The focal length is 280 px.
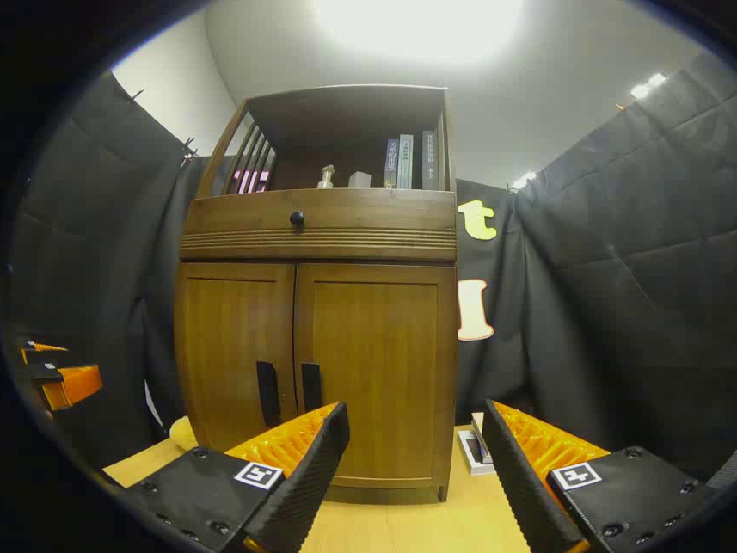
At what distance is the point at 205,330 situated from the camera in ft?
1.548

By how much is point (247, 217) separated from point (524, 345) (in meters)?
1.238

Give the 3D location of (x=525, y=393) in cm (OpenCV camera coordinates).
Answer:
(71.4, 62.4, 102.8)

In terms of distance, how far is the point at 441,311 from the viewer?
1.461 feet

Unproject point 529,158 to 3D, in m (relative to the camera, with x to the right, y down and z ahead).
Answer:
(0.990, -0.891, 1.414)

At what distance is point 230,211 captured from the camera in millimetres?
507

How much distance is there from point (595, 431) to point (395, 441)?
802 mm

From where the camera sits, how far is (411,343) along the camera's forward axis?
443 mm

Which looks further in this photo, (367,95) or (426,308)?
(367,95)

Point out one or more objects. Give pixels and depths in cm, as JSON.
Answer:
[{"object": "flat white box", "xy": [475, 451], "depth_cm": 61.7}, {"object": "handles", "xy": [268, 389], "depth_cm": 41.8}]

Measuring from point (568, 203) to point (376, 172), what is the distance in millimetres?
798

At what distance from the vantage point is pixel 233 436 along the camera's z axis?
0.436m

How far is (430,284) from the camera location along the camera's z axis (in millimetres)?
454

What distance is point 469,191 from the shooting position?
1471mm

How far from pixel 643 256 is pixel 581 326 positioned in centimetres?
41.5

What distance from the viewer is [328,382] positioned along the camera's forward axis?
0.445 m

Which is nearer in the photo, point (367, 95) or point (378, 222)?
point (378, 222)
